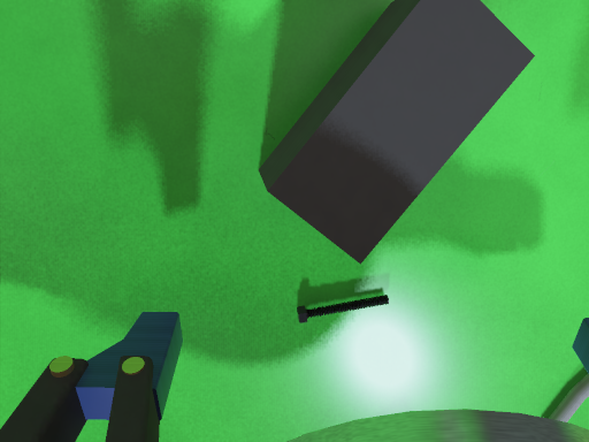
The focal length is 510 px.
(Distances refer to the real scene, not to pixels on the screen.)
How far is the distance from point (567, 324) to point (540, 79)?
77 millimetres

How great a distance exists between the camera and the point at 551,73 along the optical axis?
0.144 meters

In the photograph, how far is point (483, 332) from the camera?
160 millimetres

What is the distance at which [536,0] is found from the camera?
0.139m

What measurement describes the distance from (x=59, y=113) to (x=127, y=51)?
24mm

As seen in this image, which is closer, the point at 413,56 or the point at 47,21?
the point at 413,56

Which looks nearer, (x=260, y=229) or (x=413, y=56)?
(x=413, y=56)

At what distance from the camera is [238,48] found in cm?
13.3

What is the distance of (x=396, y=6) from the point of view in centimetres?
12.2

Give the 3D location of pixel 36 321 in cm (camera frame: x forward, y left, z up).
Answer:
(14.2, 7.2, -2.8)

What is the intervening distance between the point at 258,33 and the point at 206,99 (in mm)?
22

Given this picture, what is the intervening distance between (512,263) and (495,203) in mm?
20

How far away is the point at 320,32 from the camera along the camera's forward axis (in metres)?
0.134

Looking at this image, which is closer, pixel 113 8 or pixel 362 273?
pixel 113 8

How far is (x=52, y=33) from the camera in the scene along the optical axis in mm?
127

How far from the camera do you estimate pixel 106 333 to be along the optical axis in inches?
5.71

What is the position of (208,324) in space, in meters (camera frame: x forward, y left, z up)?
(0.148, 0.025, -0.030)
